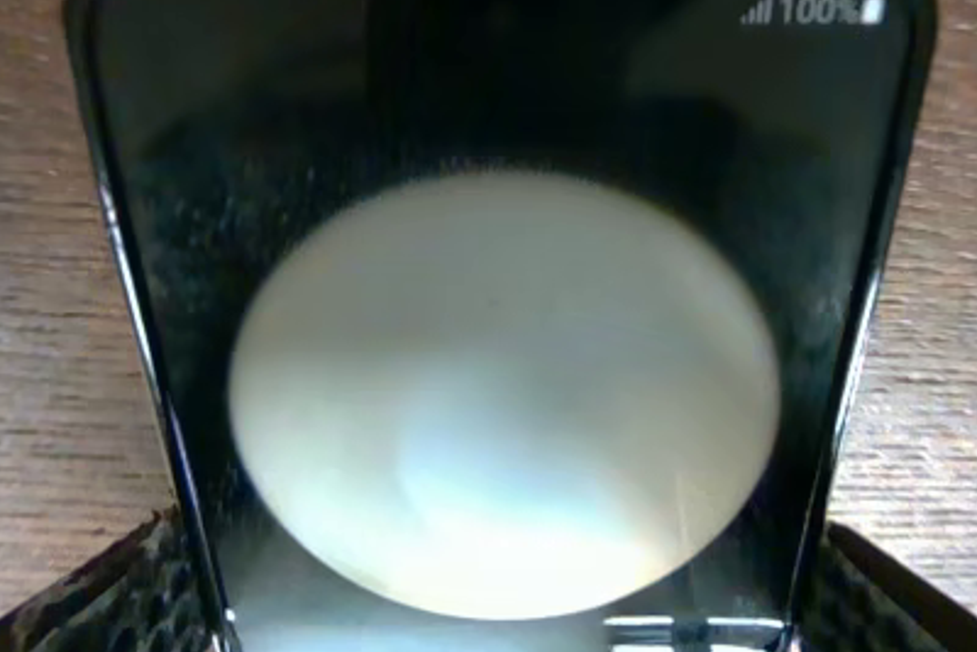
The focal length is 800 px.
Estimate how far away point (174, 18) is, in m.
0.065
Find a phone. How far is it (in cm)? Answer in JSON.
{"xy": [494, 133], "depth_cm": 6.9}
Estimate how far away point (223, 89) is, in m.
0.067
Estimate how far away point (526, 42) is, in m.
0.066
